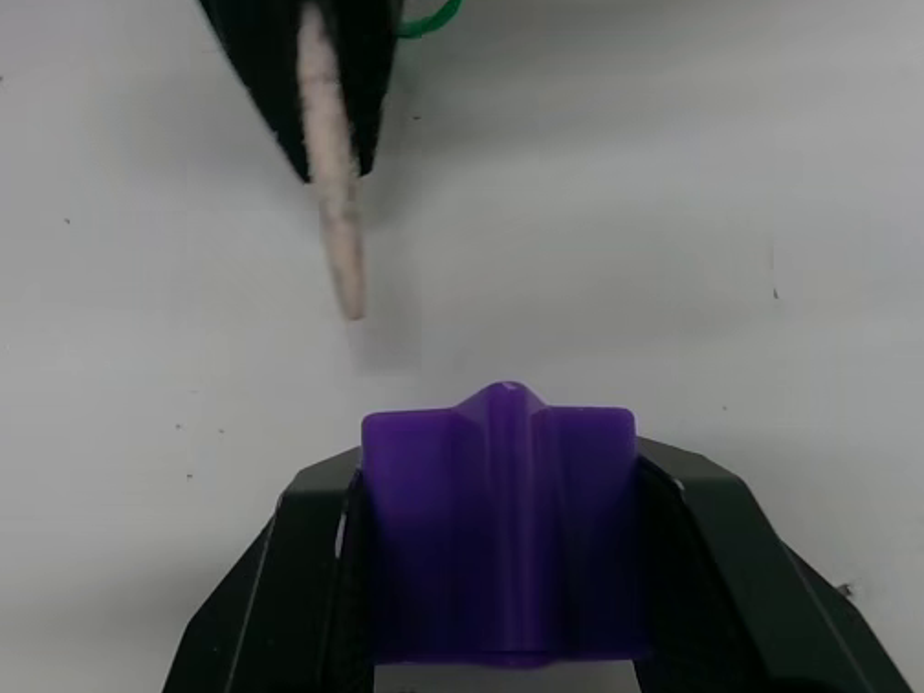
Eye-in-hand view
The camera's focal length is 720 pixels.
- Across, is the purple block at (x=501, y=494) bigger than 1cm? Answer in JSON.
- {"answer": true}
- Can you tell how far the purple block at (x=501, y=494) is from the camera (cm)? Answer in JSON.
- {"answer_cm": 7.4}
